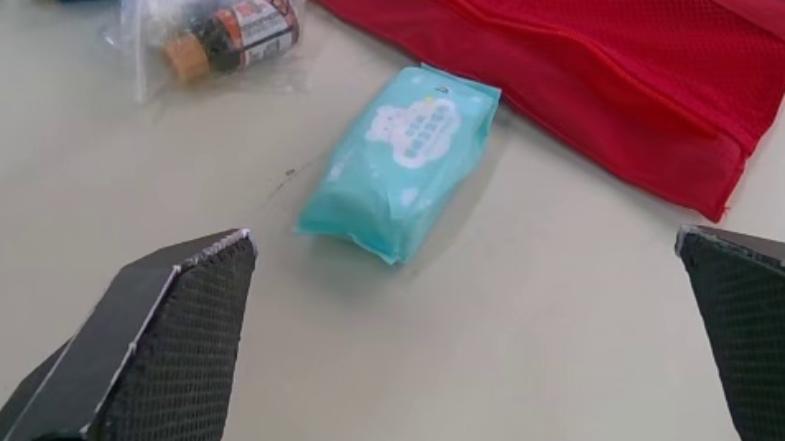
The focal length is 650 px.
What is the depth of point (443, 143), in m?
0.269
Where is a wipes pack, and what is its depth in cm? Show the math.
Pixel: (402, 158)
Opposite edges: (350, 126), (451, 198)
Size in pixels = √((451 − 350)² + (198 − 126)²) = 124 px
Physical size ≈ 5.1 cm
Distance = focal length × physical size ÷ size in pixels = 650 × 5.1 ÷ 124 = 26.7 cm
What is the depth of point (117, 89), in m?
0.298
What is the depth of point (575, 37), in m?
0.326
